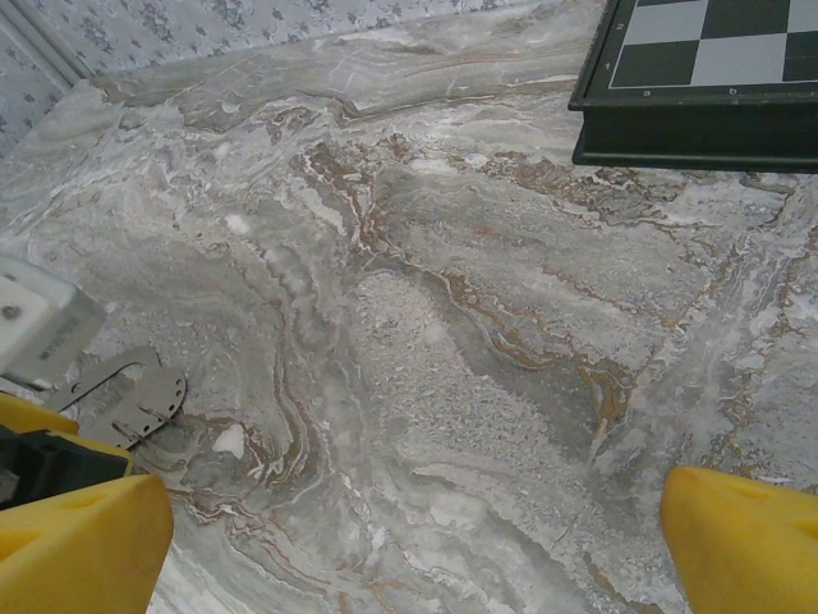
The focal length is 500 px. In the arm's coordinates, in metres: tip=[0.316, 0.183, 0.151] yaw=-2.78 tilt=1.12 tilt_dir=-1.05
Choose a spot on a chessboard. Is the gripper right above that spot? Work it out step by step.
Chessboard: at (708, 67)
Where the gripper would land: (524, 595)
Offset right in the image ≈ 0.140 m
Offset up in the image ≈ 0.231 m
Image right, in the arm's axes = (cos(yaw), sin(yaw)) = (cos(-2.78), sin(-2.78)) = (-0.935, -0.354)
Image up, in the arm's axes = (-sin(yaw), cos(yaw)) = (0.354, -0.935)
Move = offset right × image right + offset up × image up = 0.140 × (-0.935, -0.354) + 0.231 × (0.354, -0.935) = (-0.049, -0.266) m
New position = tip + move = (0.316, 0.183) + (-0.049, -0.266) = (0.267, -0.083) m
Distance to move = √((-0.049)² + (-0.266)²) = 0.270 m
Lined up (within 0.02 m)? 0.270 ≥ 0.02, so no
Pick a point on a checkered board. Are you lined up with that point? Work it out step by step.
Checkered board: at (660, 47)
Where the gripper would land: (524, 595)
Offset right in the image ≈ 0.124 m
Offset up in the image ≈ 0.261 m
Image right, in the arm's axes = (cos(yaw), sin(yaw)) = (cos(-2.78), sin(-2.78)) = (-0.935, -0.354)
Image up, in the arm's axes = (-sin(yaw), cos(yaw)) = (0.354, -0.935)
Move = offset right × image right + offset up × image up = 0.124 × (-0.935, -0.354) + 0.261 × (0.354, -0.935) = (-0.024, -0.288) m
New position = tip + move = (0.316, 0.183) + (-0.024, -0.288) = (0.292, -0.105) m
Distance to move = √((-0.024)² + (-0.288)²) = 0.289 m
Lined up (within 0.02 m)? 0.289 ≥ 0.02, so no
